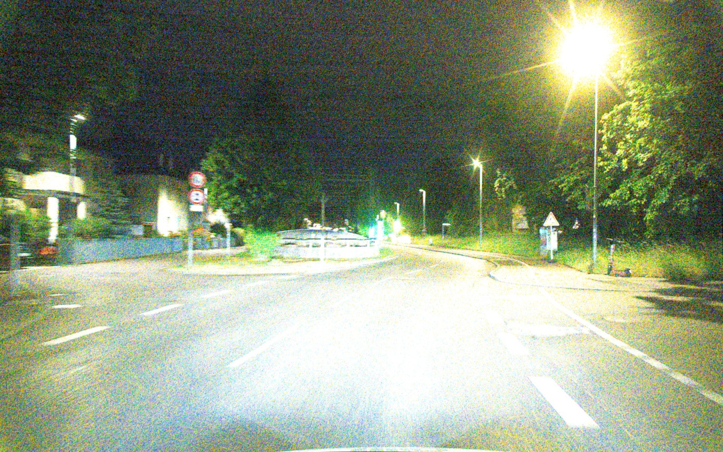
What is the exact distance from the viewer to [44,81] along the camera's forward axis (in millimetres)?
11509

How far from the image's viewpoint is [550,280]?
20355 millimetres

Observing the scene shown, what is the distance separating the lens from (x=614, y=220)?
5049 cm

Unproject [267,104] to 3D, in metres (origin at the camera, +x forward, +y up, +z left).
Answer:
(28.18, 5.22, 4.62)

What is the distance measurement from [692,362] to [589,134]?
27.0 metres

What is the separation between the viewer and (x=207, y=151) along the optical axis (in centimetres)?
2354

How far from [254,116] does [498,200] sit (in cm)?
4223

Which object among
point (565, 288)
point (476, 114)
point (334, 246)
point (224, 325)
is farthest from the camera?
point (476, 114)

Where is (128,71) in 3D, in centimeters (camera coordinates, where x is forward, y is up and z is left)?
(1203, 284, 472)

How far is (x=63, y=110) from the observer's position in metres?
13.0

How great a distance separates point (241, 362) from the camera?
716cm

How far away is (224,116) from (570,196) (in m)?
19.0

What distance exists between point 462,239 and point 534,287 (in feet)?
186

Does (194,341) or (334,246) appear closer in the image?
(194,341)

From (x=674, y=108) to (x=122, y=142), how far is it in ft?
162

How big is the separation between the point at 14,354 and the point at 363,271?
18.5 metres

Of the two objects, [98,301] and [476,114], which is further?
[476,114]

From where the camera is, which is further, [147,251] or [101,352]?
[147,251]

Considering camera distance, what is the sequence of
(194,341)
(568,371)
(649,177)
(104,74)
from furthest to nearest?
(649,177) → (104,74) → (194,341) → (568,371)

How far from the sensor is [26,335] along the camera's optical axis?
9.19 metres

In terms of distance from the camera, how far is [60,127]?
13.4 m

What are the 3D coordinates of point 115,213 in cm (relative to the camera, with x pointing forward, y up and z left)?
(3468, 47, 1440)

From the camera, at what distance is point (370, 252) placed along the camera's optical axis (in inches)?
1409
